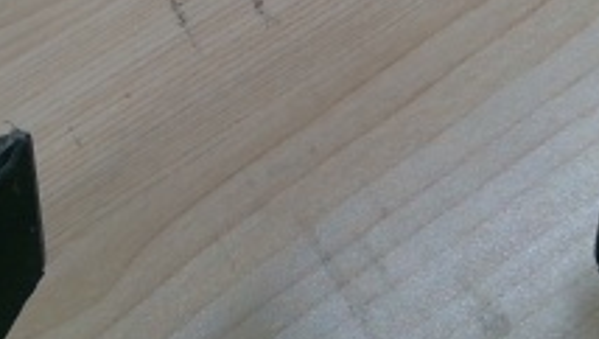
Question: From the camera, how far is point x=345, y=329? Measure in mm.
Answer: About 133 millimeters

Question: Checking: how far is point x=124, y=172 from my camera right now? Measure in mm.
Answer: About 162 millimeters

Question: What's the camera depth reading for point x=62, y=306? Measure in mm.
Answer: About 151 millimeters

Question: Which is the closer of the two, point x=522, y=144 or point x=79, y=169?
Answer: Point x=522, y=144

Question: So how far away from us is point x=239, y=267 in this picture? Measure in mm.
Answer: About 144 millimeters

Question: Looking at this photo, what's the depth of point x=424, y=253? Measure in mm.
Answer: About 134 millimeters

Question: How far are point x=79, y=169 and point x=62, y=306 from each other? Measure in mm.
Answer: About 38 millimeters

